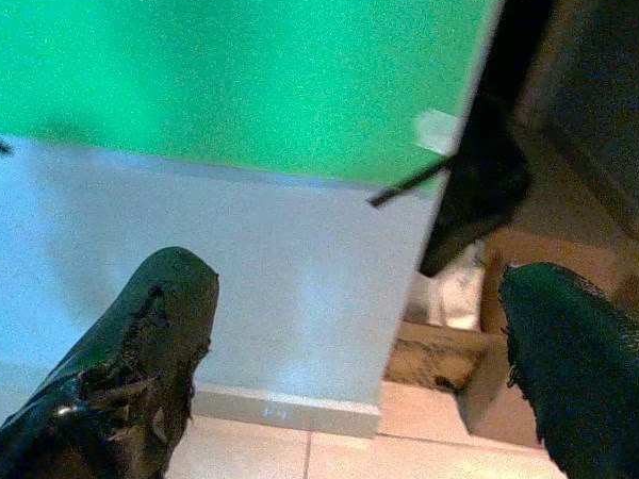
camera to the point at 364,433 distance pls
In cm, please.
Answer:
82.7
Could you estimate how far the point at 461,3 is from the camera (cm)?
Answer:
36.6
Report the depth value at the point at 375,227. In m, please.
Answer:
0.521
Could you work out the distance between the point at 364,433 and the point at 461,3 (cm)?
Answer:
73.8
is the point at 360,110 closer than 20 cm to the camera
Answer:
No.
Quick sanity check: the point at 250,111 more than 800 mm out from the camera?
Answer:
No.
